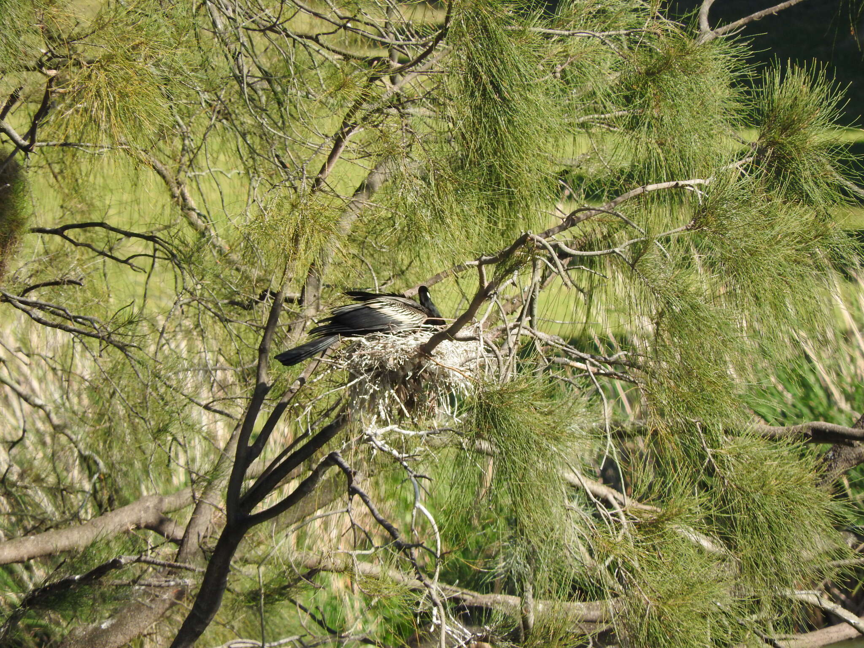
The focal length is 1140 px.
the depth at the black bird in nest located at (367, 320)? Approximately 12.3 ft.
